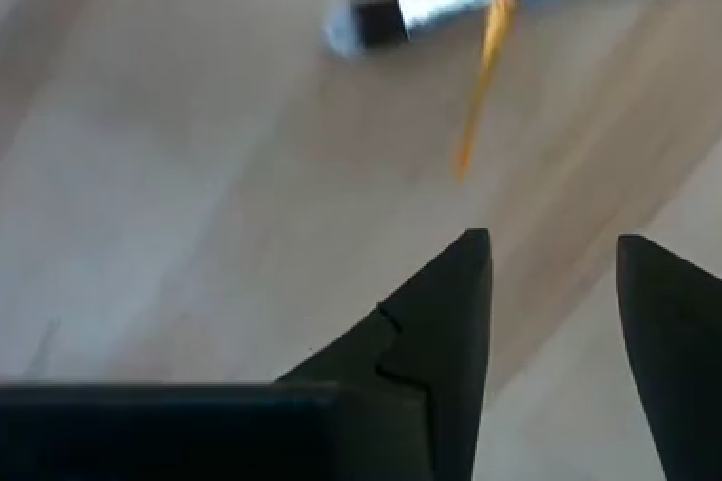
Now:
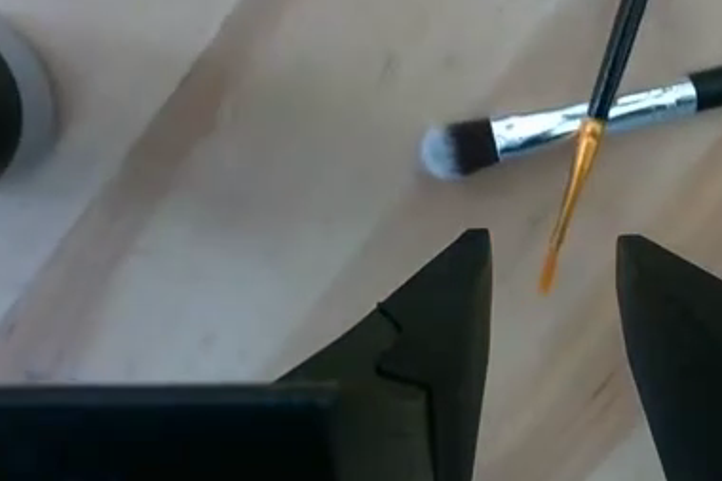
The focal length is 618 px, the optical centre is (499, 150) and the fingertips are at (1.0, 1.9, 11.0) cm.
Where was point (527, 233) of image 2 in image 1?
[442, 113]
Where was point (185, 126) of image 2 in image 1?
[56, 4]
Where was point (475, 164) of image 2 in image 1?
[383, 44]
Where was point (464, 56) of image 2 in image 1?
out of view
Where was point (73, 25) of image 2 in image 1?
out of view
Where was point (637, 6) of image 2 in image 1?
out of view
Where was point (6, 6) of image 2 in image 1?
out of view
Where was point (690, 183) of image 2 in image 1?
[612, 64]
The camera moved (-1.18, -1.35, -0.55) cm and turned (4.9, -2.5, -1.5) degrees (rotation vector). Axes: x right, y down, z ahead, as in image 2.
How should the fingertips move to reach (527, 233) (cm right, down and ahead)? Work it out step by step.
Same point in image 1: (442, 113)
Lens distortion: small
Corrected for the turn = (442, 113) rotated by (-4.9, 2.5, 1.5) degrees = (469, 165)
Parallax in y = 165 - 233 = -68 px
Pixels from centre = 165 - 150 = 15 px
Depth = (focal length * move down - pixels from centre * move ahead) / parallax = (618 * (-1.35) - 15 * (-0.55)) / (-68) = (-834.3 - (-8.25)) / (-68) = -826.05 / (-68) = 12.1 cm
Right of the camera = (x - centre x) * depth / focal length = (527 - 499) * 12.1 / 618 = 0.5 cm
Down from the camera = (y - centre y) * depth / focal length = (233 - 150) * 12.1 / 618 = 1.6 cm
Offset = (right, down, depth) - fingertips = (0.5, 1.6, 12.1) - (1.0, 1.9, 11.0) = (-0.5, -0.3, 1.1) cm
Between the fingers? maybe
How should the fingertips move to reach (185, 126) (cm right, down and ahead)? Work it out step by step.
Same point in image 1: (56, 4)
Lens distortion: small
Corrected for the turn = (56, 4) rotated by (-4.9, 2.5, 1.5) degrees = (106, 52)
Parallax in x = 106 - 185 = -79 px
Pixels from centre = 106 - 499 = -393 px
Depth = (focal length * move right - pixels from centre * move ahead) / parallax = (618 * (-1.18) - (-393) * (-0.55)) / (-79) = (-729.24 - 216.15) / (-79) = -945.39 / (-79) = 12.0 cm
Right of the camera = (x - centre x) * depth / focal length = (185 - 499) * 12.0 / 618 = -6.1 cm
Down from the camera = (y - centre y) * depth / focal length = (126 - 150) * 12.0 / 618 = -0.5 cm
Offset = (right, down, depth) - fingertips = (-6.1, -0.5, 12.0) - (1.0, 1.9, 11.0) = (-7.1, -2.4, 1.0) cm
Between the fingers? no
